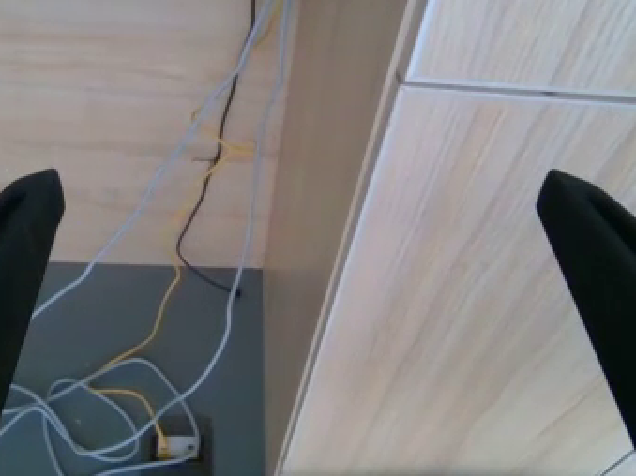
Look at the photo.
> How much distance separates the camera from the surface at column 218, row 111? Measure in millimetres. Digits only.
1004
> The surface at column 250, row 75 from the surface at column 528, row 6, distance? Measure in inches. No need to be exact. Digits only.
25
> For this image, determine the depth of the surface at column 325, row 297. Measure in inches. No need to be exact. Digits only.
22
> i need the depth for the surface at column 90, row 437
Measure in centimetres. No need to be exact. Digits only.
105
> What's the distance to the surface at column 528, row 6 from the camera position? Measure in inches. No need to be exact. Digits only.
14
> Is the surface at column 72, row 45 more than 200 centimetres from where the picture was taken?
Nope.
